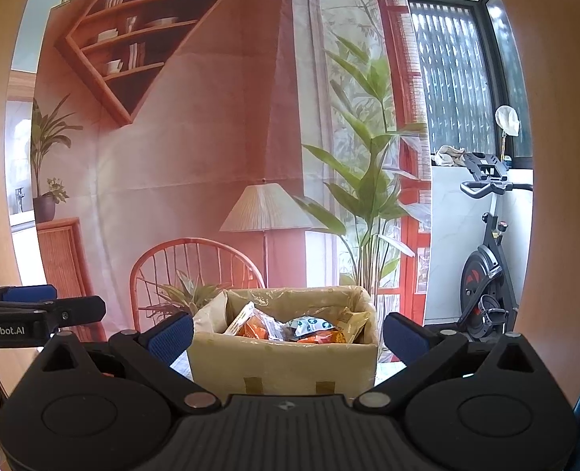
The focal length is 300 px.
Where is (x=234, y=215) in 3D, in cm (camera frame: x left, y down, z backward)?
(14.1, -5.0, -75.2)

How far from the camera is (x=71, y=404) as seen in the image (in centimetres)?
4.4

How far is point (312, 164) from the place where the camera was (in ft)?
2.458

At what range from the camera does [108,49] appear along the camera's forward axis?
0.620 metres

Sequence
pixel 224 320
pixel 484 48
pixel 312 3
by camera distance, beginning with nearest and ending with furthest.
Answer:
1. pixel 224 320
2. pixel 312 3
3. pixel 484 48

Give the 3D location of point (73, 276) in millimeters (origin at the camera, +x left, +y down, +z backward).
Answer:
(653, 121, -721)

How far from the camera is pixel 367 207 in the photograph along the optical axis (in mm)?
783

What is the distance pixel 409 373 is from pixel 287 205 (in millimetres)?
706

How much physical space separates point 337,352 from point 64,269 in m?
0.825

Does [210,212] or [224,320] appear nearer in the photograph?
[224,320]

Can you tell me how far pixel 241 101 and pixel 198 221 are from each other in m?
0.332

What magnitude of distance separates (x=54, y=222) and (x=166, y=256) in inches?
15.44

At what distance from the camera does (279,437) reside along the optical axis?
0.148 ft

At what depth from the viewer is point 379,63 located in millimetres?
716

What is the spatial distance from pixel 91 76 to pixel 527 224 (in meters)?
1.927

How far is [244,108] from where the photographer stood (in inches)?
27.79

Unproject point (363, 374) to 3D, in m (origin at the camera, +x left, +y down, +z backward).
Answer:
(-0.106, 0.199, -0.386)

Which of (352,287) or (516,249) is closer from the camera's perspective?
(352,287)

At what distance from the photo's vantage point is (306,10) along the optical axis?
0.666 meters

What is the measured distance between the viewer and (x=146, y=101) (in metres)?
0.670

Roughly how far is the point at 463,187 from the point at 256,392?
1.163 metres

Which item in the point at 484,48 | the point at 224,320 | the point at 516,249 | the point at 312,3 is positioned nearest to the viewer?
the point at 224,320

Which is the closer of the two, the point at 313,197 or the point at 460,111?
the point at 313,197
